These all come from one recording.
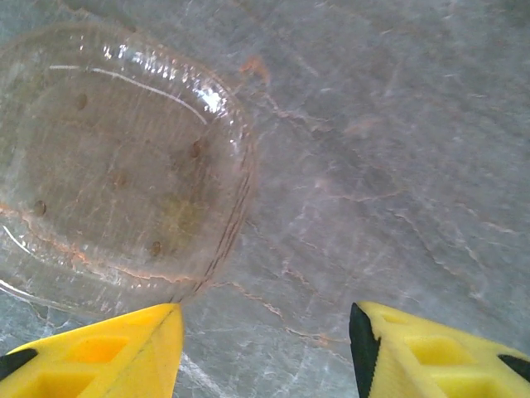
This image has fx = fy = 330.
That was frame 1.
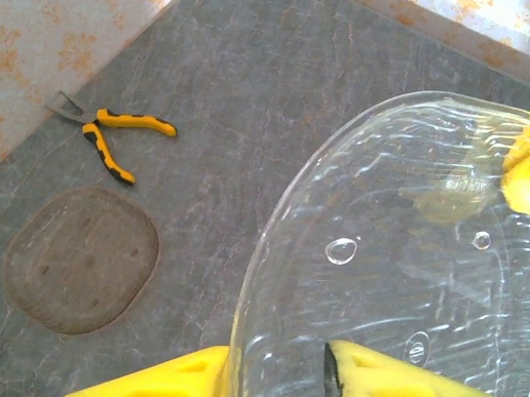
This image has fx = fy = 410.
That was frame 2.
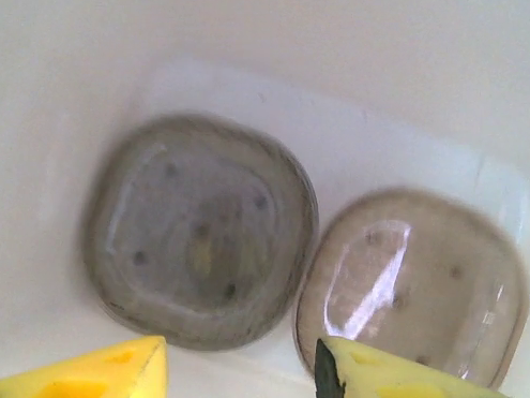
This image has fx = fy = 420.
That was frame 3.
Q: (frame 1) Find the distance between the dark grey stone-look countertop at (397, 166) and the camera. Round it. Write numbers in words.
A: Twenty-two centimetres.
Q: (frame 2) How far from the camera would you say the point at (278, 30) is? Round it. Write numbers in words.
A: Fifty-five centimetres.
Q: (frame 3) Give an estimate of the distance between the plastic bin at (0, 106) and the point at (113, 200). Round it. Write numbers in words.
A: Eleven centimetres.
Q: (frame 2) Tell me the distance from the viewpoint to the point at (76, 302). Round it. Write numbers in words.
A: Forty centimetres.
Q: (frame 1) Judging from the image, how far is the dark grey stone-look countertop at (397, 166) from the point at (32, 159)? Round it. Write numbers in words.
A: Twenty-two centimetres.
